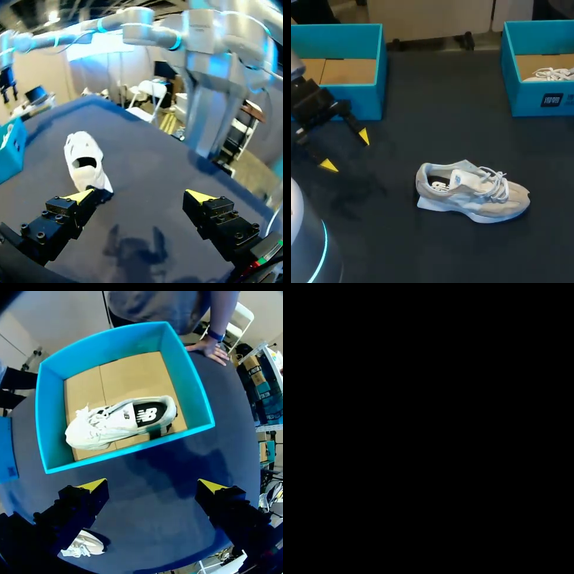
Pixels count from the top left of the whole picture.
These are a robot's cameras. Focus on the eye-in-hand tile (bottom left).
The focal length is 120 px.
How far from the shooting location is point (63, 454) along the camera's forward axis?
29.6cm

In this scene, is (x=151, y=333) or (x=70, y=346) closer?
(x=70, y=346)

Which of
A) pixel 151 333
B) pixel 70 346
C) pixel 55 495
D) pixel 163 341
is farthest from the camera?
pixel 55 495

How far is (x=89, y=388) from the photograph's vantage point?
35.4cm

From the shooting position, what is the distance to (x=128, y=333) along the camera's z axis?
0.251 meters

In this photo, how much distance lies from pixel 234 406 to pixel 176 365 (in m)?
0.269

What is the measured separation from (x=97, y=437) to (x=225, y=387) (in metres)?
0.448

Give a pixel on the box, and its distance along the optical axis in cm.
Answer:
(124, 421), 24.3 cm

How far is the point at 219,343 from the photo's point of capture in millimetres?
372

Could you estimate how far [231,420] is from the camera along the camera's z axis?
350mm

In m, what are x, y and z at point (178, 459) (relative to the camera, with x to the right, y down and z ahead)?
(0.108, 0.078, 0.343)

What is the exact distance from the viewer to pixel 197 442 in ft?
1.133

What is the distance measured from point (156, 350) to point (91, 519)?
0.454 meters

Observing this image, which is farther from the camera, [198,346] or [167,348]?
[198,346]

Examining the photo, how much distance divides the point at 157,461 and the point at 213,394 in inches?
11.50

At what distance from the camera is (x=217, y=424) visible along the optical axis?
1.147 feet

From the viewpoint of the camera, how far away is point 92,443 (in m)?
0.274

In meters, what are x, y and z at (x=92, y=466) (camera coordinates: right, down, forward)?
(-0.149, 0.100, 0.343)
